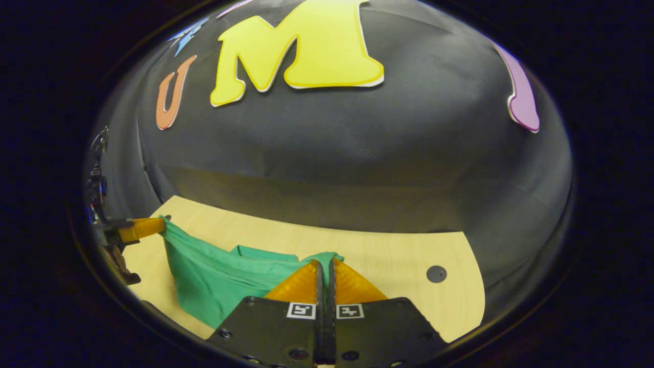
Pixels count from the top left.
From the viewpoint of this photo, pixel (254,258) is 30 centimetres away.
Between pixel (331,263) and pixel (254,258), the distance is 26 centimetres.
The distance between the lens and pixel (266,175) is 30 centimetres.
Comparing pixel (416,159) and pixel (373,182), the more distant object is pixel (373,182).
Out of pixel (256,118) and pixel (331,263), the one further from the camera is pixel (256,118).
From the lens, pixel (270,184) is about 31 centimetres away.
